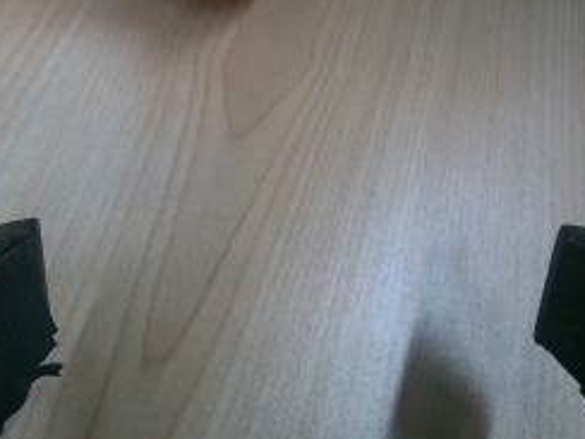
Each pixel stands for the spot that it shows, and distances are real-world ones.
The straight-line distance between the spot at column 274, row 327 and the spot at column 169, row 370 is 2.4 cm.
Measured from the camera, the spot at column 85, row 303 is 10.7 cm away.
The distance from the spot at column 552, row 284 to the spot at column 137, row 137 is 9.4 cm.
Out of the spot at column 274, row 327 and the spot at column 104, row 1, closest to the camera is the spot at column 274, row 327.
Relative to the camera, the spot at column 169, row 370 sits at a depth of 10.4 cm.
The nearer to the camera, of the spot at column 137, row 137 and the spot at column 552, row 284, is the spot at column 552, row 284.
